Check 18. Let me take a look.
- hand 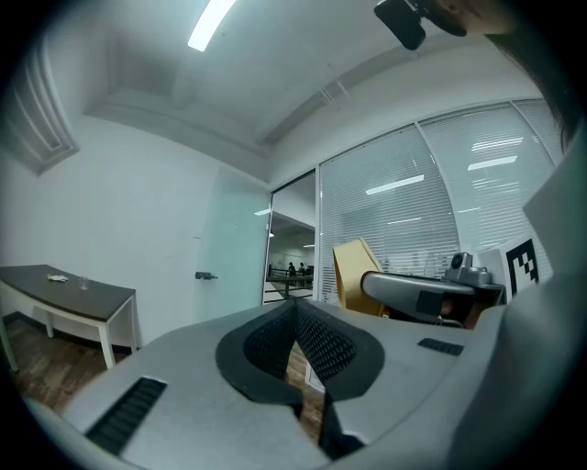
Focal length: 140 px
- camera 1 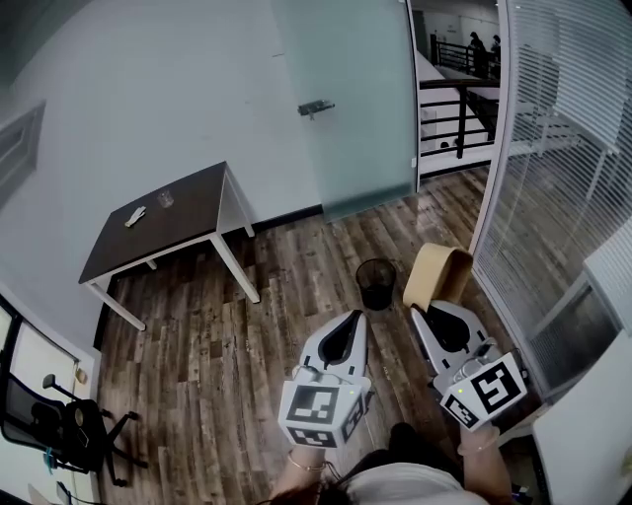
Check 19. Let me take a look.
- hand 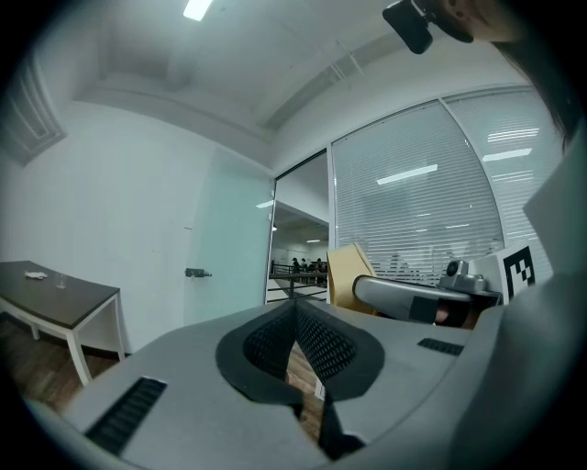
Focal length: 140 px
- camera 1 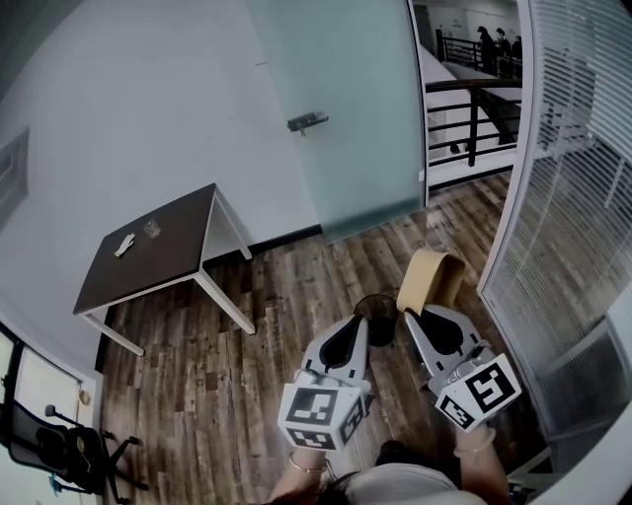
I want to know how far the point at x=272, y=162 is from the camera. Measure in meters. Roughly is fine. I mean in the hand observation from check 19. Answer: 2.3 metres
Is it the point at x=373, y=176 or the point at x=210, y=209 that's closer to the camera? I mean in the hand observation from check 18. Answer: the point at x=373, y=176
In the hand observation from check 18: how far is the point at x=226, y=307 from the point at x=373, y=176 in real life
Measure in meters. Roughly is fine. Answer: 2.3 metres
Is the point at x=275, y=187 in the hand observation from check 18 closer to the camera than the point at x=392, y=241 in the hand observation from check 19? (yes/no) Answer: no
